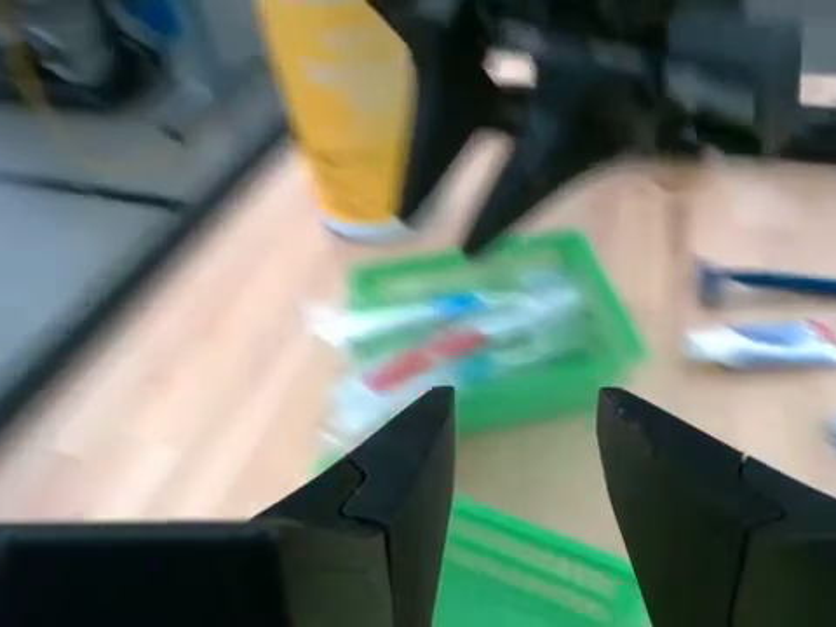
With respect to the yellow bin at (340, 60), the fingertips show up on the right side of the frame.
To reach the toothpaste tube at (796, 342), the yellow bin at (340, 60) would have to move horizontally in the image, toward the right.
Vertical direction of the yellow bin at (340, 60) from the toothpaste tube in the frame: up
